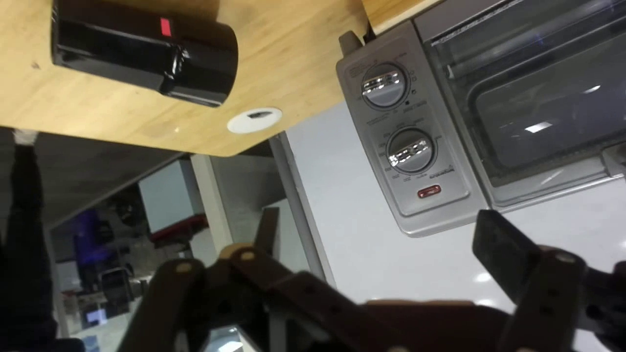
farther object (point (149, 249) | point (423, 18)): Point (149, 249)
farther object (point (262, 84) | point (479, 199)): Point (262, 84)
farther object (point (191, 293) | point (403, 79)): Point (403, 79)
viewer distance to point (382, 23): 32.1 centimetres
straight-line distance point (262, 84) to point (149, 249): 357.6 centimetres
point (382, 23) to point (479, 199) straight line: 17.8 centimetres
